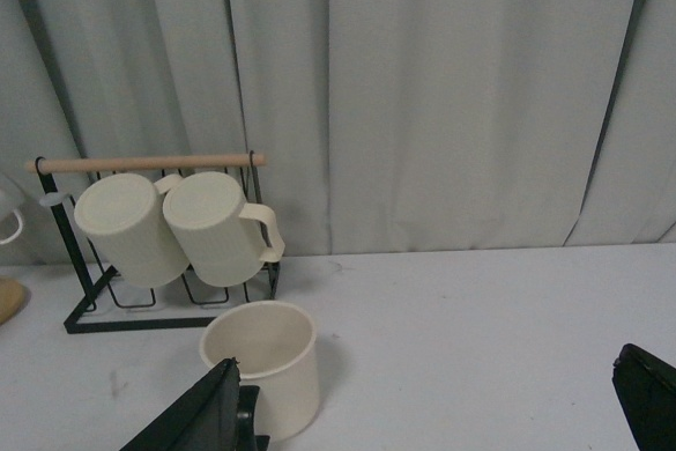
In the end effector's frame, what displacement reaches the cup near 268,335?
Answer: You'd move 105 mm left, 211 mm down and 262 mm forward.
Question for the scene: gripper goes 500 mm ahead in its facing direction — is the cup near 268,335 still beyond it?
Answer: No
